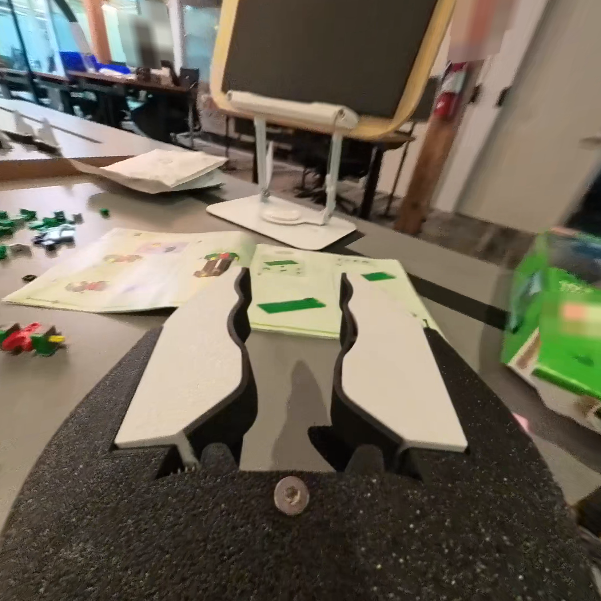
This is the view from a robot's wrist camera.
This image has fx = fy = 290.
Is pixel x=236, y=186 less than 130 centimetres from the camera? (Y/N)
Y

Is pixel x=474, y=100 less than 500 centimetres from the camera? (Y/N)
Y

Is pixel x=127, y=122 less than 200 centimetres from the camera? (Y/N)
N

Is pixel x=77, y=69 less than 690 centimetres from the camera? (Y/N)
Y

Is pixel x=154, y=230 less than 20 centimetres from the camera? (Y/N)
N

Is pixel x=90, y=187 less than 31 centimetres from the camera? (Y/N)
N

